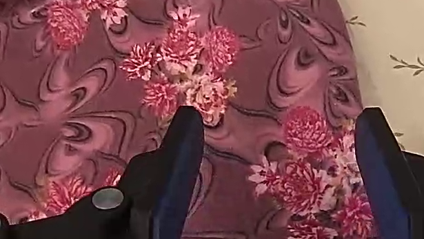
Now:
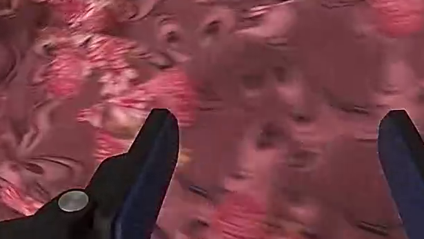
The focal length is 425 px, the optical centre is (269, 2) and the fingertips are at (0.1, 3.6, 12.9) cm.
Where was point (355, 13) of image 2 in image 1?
[37, 32]
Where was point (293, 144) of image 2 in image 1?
out of view
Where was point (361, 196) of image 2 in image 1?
[21, 167]
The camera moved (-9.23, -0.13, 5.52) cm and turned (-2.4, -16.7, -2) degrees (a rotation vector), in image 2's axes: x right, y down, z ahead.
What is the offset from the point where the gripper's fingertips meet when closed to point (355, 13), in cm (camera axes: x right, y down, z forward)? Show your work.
Same point in image 1: (37, 32)
Lens distortion: too large to triangulate
Depth ≈ 17.2 cm
Right of the camera = (x - centre x) · depth / focal length = (355 - 269) · 17.2 / 425 = 3.5 cm
Down from the camera = (y - centre y) · depth / focal length = (13 - 2) · 17.2 / 425 = 0.4 cm
Offset = (right, down, depth) - fingertips = (3.5, 0.4, 17.2) - (0.1, 3.6, 12.9) = (3.4, -3.2, 4.3) cm
Between the fingers? no
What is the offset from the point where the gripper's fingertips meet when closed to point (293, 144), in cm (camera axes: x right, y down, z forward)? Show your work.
Same point in image 1: out of view, so can't triangulate
Depth ≈ 14.1 cm
Right of the camera ≈ 0.8 cm
Down from the camera ≈ 4.9 cm
Offset = (right, down, depth) - fingertips = (0.8, 4.9, 14.1) - (0.1, 3.6, 12.9) = (0.7, 1.3, 1.2) cm
Between the fingers? maybe
